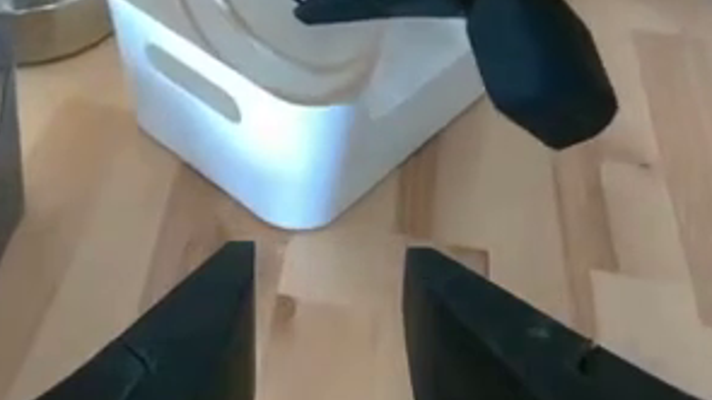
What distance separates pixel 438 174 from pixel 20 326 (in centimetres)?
20.2

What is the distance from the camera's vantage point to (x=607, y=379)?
2.85 inches

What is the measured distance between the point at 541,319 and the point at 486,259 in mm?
272

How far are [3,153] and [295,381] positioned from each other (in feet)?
0.490

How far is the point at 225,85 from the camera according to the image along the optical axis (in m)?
0.307

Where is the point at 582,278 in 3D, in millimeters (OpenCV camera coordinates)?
(96, 33, 354)

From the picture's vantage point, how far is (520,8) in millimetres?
246

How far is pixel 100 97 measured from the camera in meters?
0.396

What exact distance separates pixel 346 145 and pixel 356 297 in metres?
0.065

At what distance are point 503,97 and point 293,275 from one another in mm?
128

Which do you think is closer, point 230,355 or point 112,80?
point 230,355

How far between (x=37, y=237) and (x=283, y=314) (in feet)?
0.373

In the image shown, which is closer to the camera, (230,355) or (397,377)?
(230,355)

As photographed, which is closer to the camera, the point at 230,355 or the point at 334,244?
the point at 230,355

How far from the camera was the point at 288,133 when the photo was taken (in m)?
0.307

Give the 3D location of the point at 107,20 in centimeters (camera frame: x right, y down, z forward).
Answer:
(-14.1, -10.2, 42.3)

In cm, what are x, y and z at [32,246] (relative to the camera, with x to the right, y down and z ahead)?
(-14.0, 2.1, 32.6)

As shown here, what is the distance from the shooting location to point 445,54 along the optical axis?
0.415 m

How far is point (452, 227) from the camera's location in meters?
0.364

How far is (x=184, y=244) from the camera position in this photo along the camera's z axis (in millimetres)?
337

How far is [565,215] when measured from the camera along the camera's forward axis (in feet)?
1.245
